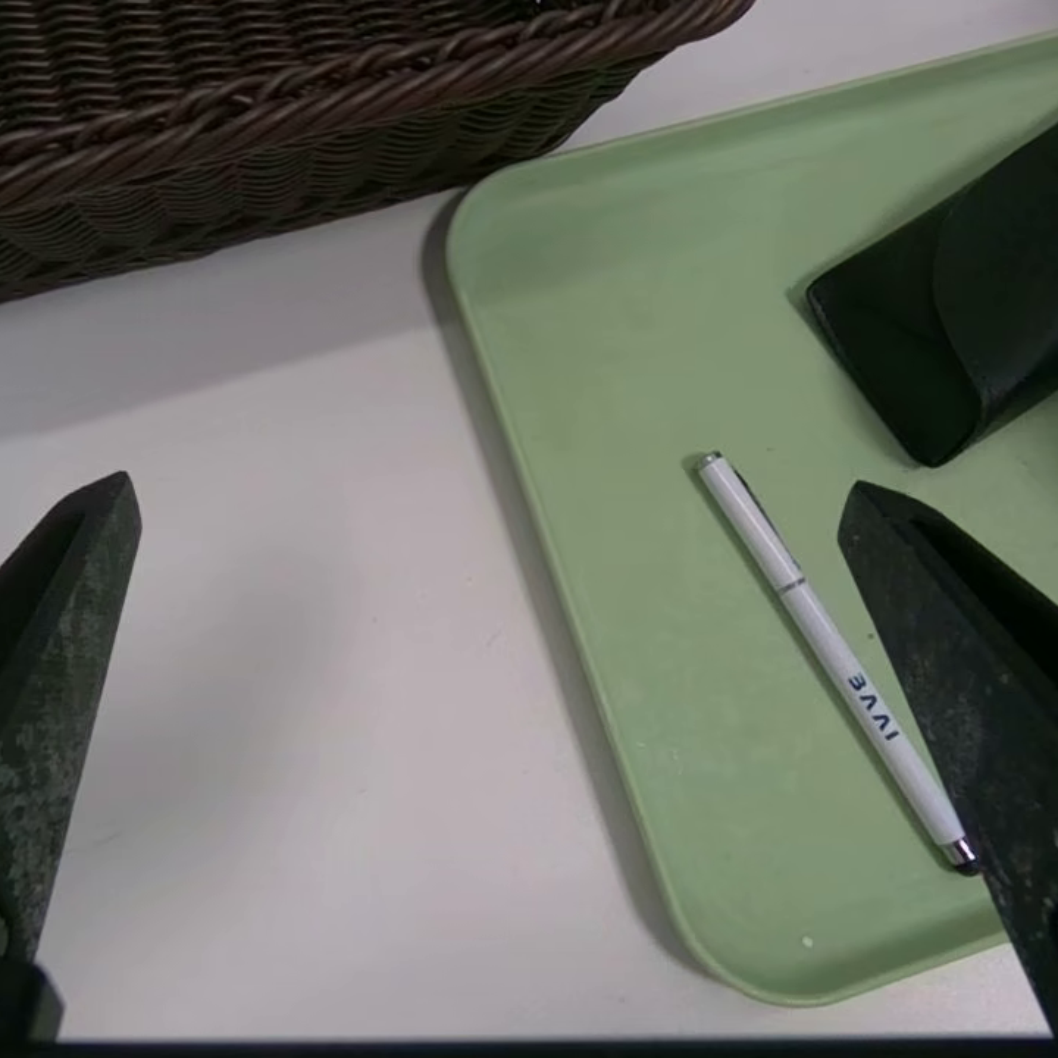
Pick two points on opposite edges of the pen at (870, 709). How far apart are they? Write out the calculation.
Physical size ≈ 13.9 cm
Opposite edges: (708, 454), (973, 872)
Apparent size = sqrt((973 - 708)^2 + (872 - 454)^2) = 495 px
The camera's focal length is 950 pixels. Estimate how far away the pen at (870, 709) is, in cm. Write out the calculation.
Distance from the camera = focal length * physical size / apparent size = 950 * 13.9 / 495 = 26.7 cm
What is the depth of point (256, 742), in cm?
27.7
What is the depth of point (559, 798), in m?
0.273
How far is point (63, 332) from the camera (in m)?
0.316
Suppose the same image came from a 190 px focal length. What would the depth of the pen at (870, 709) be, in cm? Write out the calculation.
Distance from the camera = focal length * physical size / apparent size = 190 * 13.9 / 495 = 5.3 cm
